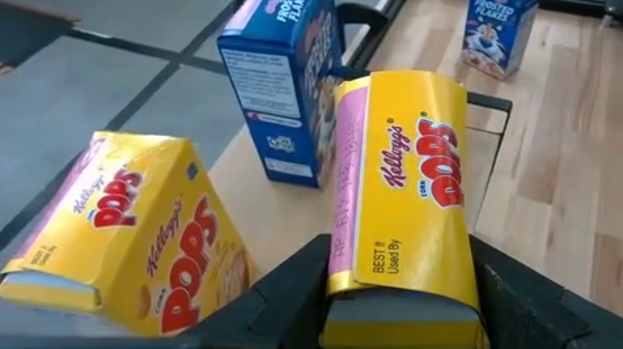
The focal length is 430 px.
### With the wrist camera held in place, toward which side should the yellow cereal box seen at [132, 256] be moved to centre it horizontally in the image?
Right

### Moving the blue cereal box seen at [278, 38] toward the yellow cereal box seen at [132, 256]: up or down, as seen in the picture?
Down

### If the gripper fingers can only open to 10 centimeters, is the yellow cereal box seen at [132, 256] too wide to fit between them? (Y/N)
N

